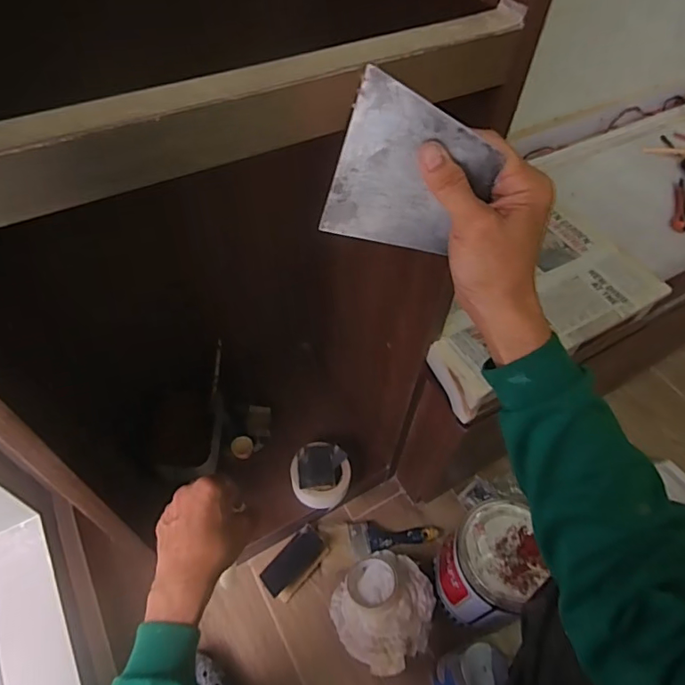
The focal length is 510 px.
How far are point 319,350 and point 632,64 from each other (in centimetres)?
80.2

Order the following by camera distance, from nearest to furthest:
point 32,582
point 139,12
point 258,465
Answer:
point 139,12, point 32,582, point 258,465

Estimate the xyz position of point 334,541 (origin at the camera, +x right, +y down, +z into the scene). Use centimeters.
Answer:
(-1.3, 34.9, 88.7)

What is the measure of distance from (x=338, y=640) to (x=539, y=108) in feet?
3.287

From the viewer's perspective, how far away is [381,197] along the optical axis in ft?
1.123

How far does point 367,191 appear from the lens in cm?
34.2

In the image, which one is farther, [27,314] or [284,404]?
[284,404]

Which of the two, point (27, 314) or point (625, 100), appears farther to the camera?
point (625, 100)

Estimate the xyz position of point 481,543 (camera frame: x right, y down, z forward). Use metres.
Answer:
(0.202, 0.293, 0.734)

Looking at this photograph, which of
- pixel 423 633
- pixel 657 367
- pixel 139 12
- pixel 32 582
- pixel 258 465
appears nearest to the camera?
pixel 139 12

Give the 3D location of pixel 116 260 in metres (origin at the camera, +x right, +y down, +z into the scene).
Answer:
(-0.333, -0.121, 0.745)

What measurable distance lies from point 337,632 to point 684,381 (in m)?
0.926

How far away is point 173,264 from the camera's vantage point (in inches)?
32.12

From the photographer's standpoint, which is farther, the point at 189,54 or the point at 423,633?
the point at 423,633

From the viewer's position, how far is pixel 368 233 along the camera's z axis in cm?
35.8

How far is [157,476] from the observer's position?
2.772 feet

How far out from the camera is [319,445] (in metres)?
0.895

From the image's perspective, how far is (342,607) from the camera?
2.697ft

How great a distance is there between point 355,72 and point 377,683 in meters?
0.847

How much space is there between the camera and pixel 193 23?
0.410 metres

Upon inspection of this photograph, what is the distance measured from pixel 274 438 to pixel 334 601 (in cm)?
29.4

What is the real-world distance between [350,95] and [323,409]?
705mm

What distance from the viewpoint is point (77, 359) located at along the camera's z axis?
0.723m
